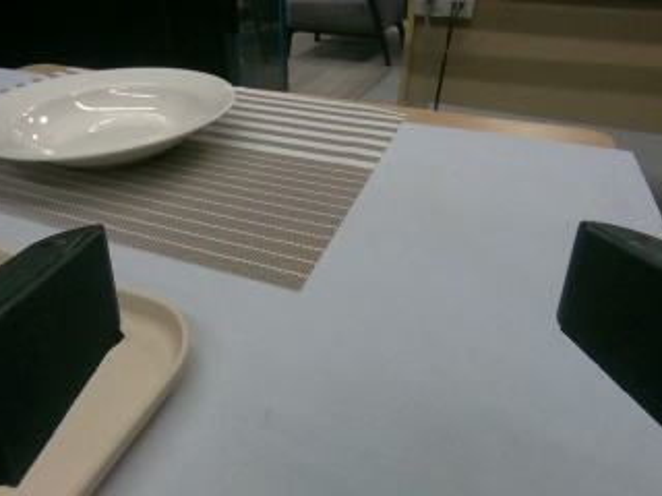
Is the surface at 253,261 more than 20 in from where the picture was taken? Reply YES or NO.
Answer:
NO
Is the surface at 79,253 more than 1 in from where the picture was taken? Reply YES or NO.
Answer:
YES
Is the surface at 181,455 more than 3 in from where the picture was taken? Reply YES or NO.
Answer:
YES
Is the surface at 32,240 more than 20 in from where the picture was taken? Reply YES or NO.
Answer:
NO
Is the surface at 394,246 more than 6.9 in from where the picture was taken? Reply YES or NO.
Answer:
YES
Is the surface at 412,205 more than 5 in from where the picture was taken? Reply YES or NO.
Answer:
YES
